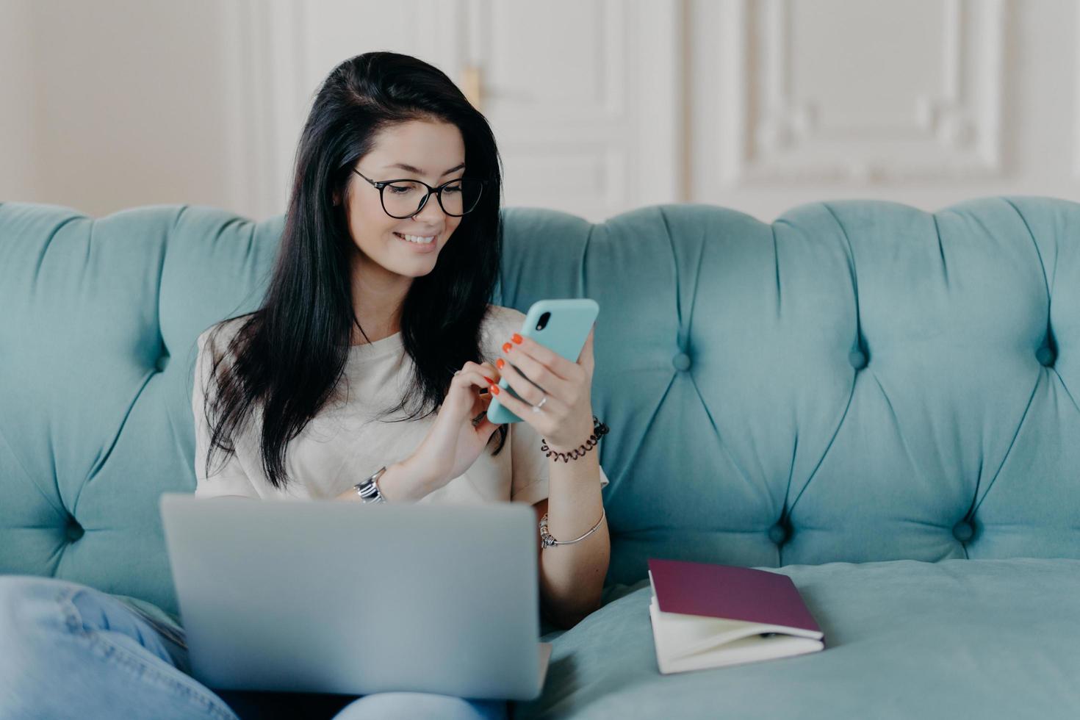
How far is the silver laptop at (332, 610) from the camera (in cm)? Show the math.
Opposite edges: (175, 593), (539, 603)
Physical span ≈ 30.4 cm
Span in the image = √((539 - 175)² + (603 - 593)²) = 364 px
Focal length ≈ 980 px
Distance = focal length × physical span / span in the image = 980 × 30.4 / 364 = 81.8 cm
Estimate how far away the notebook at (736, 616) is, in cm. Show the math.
Opposite edges: (651, 625), (819, 626)
Physical span ≈ 16.1 cm
Span in the image = √((819 - 651)² + (626 - 625)²) = 168 px
Distance = focal length × physical span / span in the image = 980 × 16.1 / 168 = 93.9 cm
